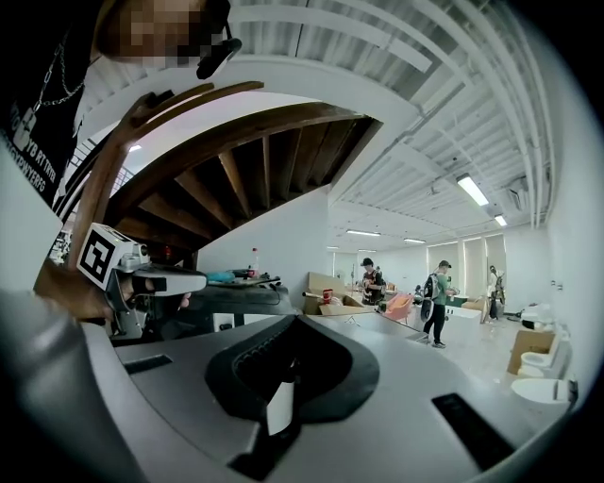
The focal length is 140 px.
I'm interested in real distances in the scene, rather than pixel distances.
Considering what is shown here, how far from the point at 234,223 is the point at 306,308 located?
1.405 meters

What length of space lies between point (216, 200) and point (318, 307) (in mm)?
1372

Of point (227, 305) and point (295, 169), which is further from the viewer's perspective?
point (295, 169)

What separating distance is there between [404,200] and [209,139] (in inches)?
125.17

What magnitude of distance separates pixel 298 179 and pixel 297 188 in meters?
0.191

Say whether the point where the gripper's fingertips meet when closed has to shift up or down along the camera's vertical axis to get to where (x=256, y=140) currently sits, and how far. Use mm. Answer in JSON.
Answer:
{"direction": "up", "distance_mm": 683}

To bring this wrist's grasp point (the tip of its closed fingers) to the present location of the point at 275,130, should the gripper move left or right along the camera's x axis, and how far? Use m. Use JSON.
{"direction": "left", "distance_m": 0.135}

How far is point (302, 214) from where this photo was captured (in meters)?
2.025

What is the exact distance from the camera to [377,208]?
307.0 cm

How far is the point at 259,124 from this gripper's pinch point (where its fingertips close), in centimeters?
93.6

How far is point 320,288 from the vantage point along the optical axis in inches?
72.97

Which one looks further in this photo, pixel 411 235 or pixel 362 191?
pixel 411 235

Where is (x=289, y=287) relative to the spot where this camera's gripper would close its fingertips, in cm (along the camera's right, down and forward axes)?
(-14.0, 53.8, 179.7)

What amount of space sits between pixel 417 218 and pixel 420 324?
2.786 metres

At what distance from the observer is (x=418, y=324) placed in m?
2.614

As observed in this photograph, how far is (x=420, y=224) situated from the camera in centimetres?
354.1

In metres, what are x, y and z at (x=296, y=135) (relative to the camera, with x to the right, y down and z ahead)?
(-0.023, -0.772, 0.868)

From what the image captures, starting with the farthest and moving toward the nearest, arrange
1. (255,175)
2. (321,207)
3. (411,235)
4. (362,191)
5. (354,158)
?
(411,235) > (362,191) > (321,207) > (354,158) > (255,175)

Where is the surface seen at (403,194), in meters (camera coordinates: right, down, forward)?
(1.998, -0.955, 2.326)

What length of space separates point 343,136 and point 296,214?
115.4 centimetres

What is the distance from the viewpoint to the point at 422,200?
7.747 ft

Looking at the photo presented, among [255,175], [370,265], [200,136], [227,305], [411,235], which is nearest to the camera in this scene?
[227,305]

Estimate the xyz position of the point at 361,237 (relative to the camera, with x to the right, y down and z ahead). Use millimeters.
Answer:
(2302, -256, 5058)

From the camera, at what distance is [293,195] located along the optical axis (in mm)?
1938

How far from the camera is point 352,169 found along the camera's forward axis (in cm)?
155.4

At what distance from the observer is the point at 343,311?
46.39 inches

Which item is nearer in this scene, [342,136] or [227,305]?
[227,305]
